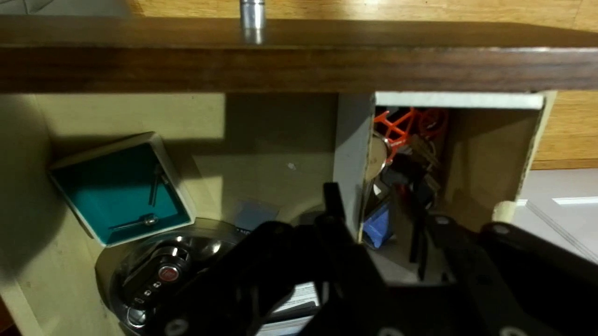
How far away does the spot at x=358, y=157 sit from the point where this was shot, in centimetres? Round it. 18 centimetres
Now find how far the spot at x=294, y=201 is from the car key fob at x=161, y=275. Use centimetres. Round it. 12 centimetres
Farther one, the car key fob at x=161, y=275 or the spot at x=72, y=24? The car key fob at x=161, y=275
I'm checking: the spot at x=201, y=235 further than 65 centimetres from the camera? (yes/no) No
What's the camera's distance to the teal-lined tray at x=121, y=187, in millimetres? 240 millimetres
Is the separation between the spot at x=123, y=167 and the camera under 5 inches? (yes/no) No
